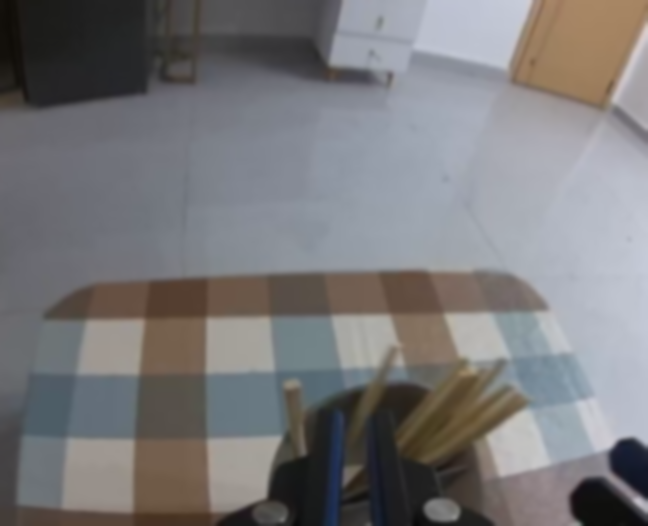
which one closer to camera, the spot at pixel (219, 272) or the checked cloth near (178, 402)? Should be the checked cloth near (178, 402).
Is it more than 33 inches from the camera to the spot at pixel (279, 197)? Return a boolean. True
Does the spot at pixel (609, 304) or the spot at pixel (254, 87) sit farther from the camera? the spot at pixel (254, 87)
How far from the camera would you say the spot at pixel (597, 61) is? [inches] About 89.5 inches from the camera.
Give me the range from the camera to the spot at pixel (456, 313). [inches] It's about 18.6 inches away.
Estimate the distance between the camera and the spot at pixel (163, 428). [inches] The spot at pixel (163, 428) sits about 13.2 inches away.
